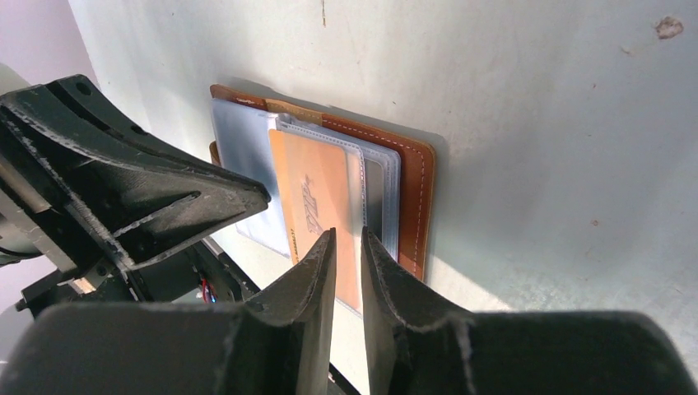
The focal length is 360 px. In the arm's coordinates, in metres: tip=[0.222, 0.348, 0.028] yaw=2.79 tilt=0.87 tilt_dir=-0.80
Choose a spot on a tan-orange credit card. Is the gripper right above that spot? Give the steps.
Tan-orange credit card: pixel (309, 160)
Spot straight below the gripper: (377, 220)
Error right in the image: about -0.037 m
Error up in the image: about 0.019 m
Image right, in the arm's axes = (cos(yaw), sin(yaw)) = (cos(2.79), sin(2.79)) = (-0.939, 0.344)
Image up, in the arm's axes = (-sin(yaw), cos(yaw)) = (-0.344, -0.939)
Move = error right * image right + error up * image up = -0.037 * (-0.939, 0.344) + 0.019 * (-0.344, -0.939) = (0.028, -0.031) m
Goal = tip + move = (0.222, 0.348) + (0.028, -0.031) = (0.250, 0.317) m
Distance to move = sqrt(0.028^2 + (-0.031)^2) = 0.042 m
Lined up (within 0.02 m)? 0.042 >= 0.02, so no
